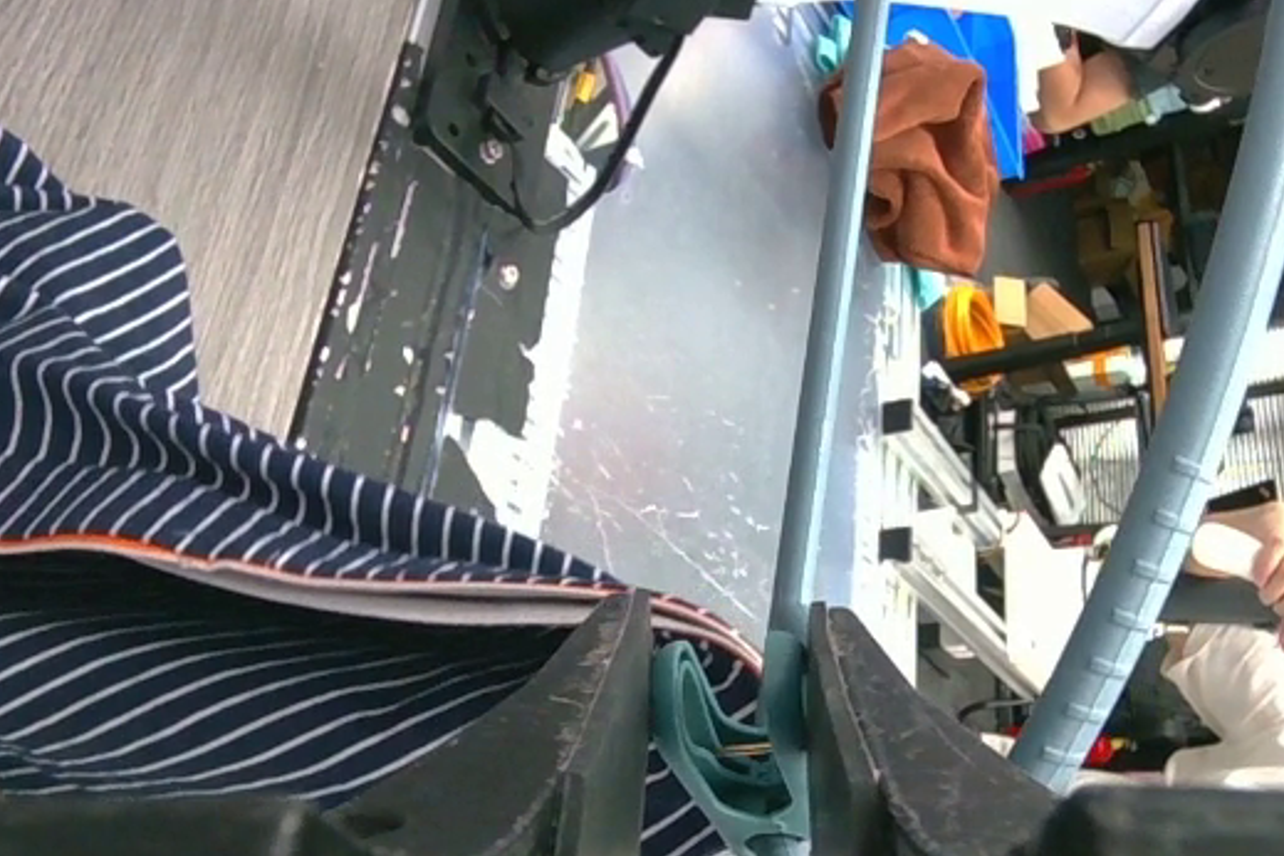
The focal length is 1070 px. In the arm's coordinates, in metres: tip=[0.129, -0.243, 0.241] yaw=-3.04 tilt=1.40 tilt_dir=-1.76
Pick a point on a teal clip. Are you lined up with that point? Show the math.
Teal clip: pixel (745, 785)
Going straight down, the gripper lands at: (22, 723)
Offset right in the image ~ 0.004 m
Offset up in the image ~ -0.022 m
Image right, in the arm's axes = (cos(yaw), sin(yaw)) = (cos(-3.04), sin(-3.04)) = (-0.995, -0.101)
Image up, in the arm's axes = (-sin(yaw), cos(yaw)) = (0.101, -0.995)
Move = offset right * image right + offset up * image up = 0.004 * (-0.995, -0.101) + (-0.022) * (0.101, -0.995) = (-0.006, 0.021) m
Target = tip + move = (0.129, -0.243) + (-0.006, 0.021) = (0.123, -0.222) m
Distance to move = sqrt((-0.006)**2 + 0.021**2) = 0.022 m
Lined up (within 0.02 m)? 0.022 >= 0.02, so no
